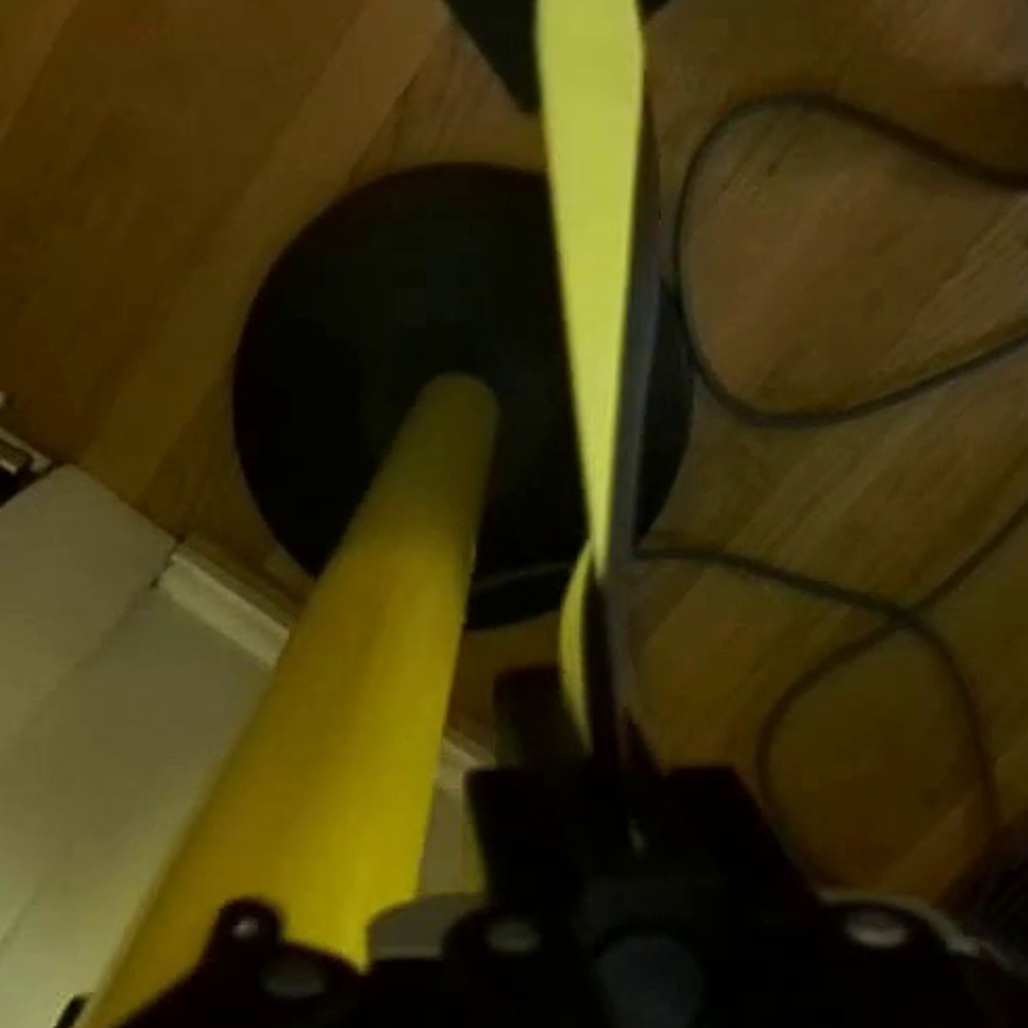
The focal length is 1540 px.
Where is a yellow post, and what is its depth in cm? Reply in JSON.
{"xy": [311, 823], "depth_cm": 35.1}
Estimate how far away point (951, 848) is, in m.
1.26
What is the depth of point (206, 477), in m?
1.23
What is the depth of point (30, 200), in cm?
117.3
